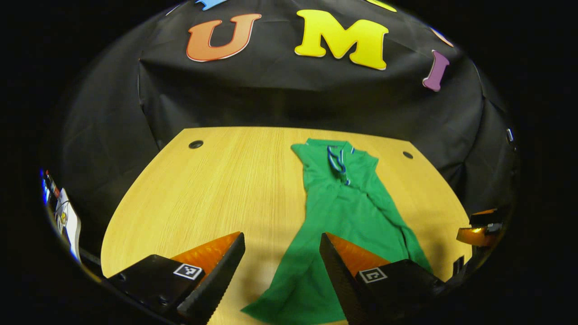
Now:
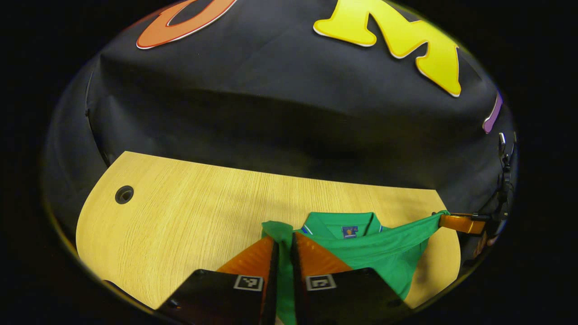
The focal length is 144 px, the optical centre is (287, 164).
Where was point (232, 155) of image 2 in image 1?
[263, 119]
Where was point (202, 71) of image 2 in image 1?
[247, 78]
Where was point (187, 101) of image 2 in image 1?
[238, 92]
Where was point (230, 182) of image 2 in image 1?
[264, 131]
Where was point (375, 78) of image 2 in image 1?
[326, 73]
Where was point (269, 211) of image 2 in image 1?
[287, 139]
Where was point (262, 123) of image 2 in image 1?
[278, 100]
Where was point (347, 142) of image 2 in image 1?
[321, 105]
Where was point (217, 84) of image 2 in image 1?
[256, 84]
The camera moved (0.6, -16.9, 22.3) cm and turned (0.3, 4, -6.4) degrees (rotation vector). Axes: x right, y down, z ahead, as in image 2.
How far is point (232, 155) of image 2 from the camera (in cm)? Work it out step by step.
Match in image 1: (263, 119)
Lens distortion: too large to triangulate
Depth by eye ≈ 25.9 cm
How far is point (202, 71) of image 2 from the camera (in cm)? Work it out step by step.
Match in image 1: (247, 78)
Lens distortion: too large to triangulate
Depth by eye ≈ 13.9 cm
